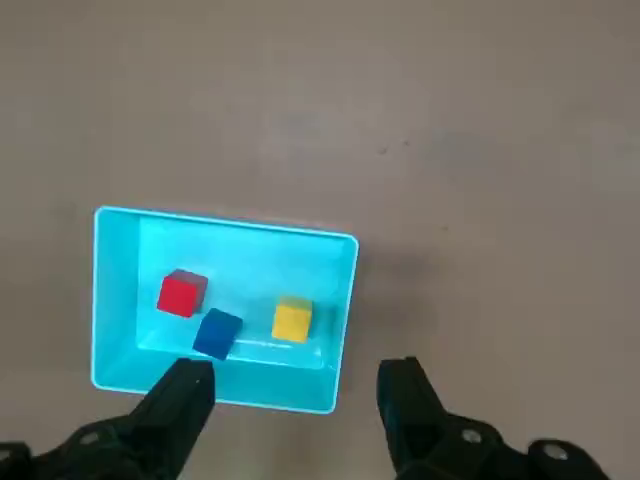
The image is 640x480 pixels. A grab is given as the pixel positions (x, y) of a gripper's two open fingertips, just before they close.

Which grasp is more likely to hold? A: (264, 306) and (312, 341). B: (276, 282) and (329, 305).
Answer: A

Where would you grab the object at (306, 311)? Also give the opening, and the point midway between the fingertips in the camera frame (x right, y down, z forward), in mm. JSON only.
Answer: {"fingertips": [[268, 313], [316, 320]], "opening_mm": 70, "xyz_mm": [-43, 105, 558]}

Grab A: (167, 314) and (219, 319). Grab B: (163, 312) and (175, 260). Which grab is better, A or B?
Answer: B

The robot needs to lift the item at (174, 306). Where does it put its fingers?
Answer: [[158, 286], [211, 295]]

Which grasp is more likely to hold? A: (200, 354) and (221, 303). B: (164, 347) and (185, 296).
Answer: A

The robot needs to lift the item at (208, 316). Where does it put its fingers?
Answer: [[195, 323], [241, 341]]

